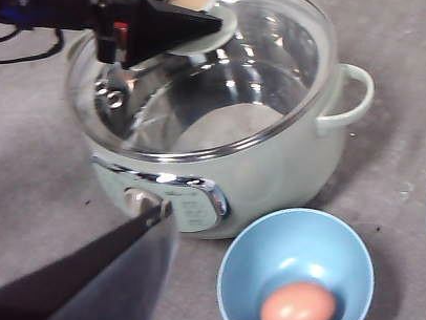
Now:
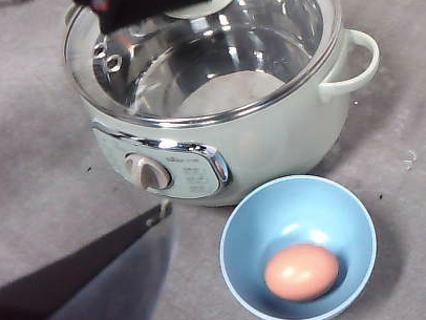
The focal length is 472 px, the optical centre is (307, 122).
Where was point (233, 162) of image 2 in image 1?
[231, 195]
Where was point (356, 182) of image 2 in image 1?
[353, 214]
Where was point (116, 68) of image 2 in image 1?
[118, 104]
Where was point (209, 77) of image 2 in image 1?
[207, 110]
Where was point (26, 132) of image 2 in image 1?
[25, 166]
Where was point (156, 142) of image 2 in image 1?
[155, 176]
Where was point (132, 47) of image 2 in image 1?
[131, 81]
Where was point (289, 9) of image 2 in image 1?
[285, 44]
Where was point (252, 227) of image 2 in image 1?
[250, 260]
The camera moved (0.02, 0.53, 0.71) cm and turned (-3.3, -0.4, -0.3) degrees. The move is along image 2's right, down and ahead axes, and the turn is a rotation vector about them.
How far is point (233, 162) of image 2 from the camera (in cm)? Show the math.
Same point in image 1: (231, 195)
Lens distortion: small
Corrected for the turn = (231, 195) rotated by (3.3, 0.4, 0.3) degrees = (235, 167)
Shift in y = 167 - 162 = 5 px, too small to triangulate
Depth by eye ≈ 37.4 cm
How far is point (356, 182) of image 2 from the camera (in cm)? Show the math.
Same point in image 1: (353, 214)
Lens distortion: small
Corrected for the turn = (353, 214) rotated by (3.3, 0.4, 0.3) degrees = (355, 186)
Shift in y = 186 - 182 = 4 px, too small to triangulate
Depth by eye ≈ 45.7 cm
